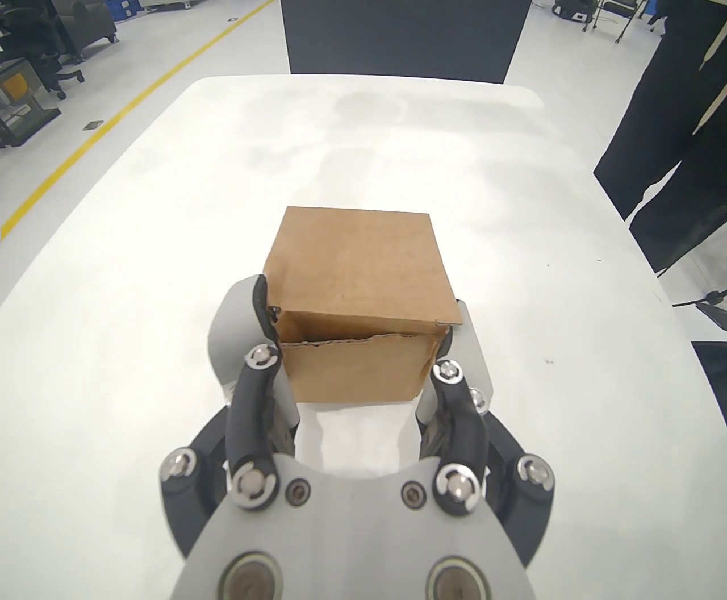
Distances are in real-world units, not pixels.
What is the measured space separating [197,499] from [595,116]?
119.20 inches

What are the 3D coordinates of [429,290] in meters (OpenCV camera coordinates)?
(0.031, -0.006, 0.114)

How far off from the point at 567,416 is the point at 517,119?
409 mm

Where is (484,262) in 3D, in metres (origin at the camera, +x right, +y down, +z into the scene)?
(0.114, -0.037, 0.237)

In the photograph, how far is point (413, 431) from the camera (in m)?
0.166

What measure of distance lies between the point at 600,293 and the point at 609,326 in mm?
32

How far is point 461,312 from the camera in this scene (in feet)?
0.359

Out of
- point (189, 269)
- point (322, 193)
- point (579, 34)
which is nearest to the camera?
point (189, 269)

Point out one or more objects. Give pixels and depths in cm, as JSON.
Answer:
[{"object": "carton", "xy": [355, 268], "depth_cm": 12.3}, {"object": "dark upright board", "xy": [397, 34], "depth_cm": 78.6}]

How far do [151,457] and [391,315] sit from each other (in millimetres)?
176

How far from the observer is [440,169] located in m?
0.310

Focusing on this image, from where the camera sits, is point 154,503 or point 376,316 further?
point 154,503

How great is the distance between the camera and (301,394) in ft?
0.447

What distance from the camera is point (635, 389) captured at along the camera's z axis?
0.176 m

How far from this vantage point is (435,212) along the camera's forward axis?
27.1 cm

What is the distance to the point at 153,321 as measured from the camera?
210 millimetres

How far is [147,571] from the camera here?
0.424 ft

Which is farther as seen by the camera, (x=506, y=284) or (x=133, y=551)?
(x=506, y=284)
